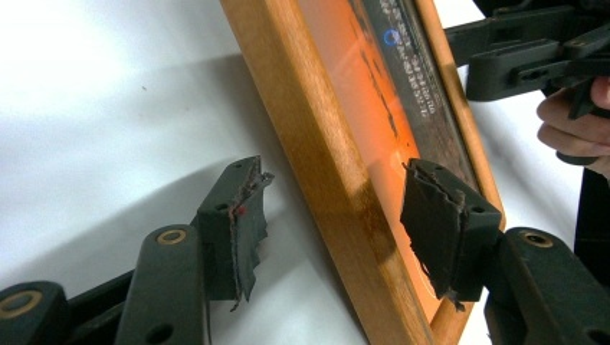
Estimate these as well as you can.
- lens-to-pixel [69, 29] distance: 10.8 centimeters.
- lens-to-pixel [573, 53] distance: 15.7 centimeters.
- lens-to-pixel [445, 102] distance: 16.0 centimeters.
- lens-to-pixel [147, 74] distance: 11.7 centimeters.
- lens-to-pixel [49, 249] distance: 8.1 centimeters.
